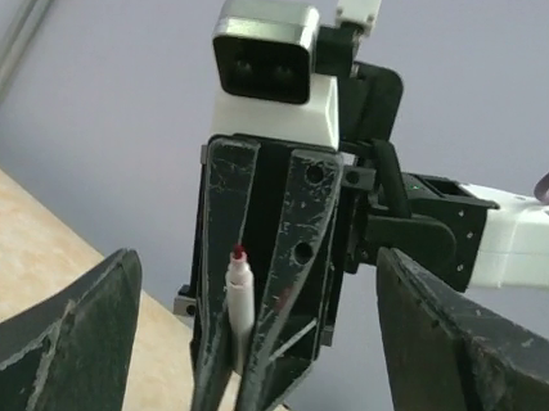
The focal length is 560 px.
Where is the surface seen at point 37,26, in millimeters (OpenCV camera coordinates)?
(-365, -277, 834)

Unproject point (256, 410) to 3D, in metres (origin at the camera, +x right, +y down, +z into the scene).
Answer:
(-0.007, 0.075, 0.205)

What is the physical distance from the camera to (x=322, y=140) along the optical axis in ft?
0.834

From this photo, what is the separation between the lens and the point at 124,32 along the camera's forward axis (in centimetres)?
80.7

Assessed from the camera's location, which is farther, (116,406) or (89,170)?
(89,170)

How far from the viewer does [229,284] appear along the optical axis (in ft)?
0.668

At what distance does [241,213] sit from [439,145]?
1.757 ft

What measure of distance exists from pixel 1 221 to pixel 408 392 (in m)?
0.667

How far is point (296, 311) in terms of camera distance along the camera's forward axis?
25.0cm

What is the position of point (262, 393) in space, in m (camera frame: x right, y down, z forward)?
(-0.005, 0.071, 0.211)

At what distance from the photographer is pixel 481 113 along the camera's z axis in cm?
69.6

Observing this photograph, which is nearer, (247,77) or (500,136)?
(247,77)

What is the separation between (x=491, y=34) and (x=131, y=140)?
0.512 metres

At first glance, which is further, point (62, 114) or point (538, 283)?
point (62, 114)

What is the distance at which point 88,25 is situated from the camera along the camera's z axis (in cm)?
82.0

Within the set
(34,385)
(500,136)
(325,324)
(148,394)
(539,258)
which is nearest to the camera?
(34,385)

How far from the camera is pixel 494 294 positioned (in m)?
0.707

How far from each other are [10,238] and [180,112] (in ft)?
0.942

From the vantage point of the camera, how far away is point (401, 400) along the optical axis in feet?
0.398

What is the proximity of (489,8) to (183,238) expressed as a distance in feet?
1.671

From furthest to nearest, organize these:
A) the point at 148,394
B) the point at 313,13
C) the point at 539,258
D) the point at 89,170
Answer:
the point at 89,170 > the point at 148,394 > the point at 539,258 > the point at 313,13

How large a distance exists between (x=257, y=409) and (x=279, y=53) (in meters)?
0.139

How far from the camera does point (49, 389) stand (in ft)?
0.273
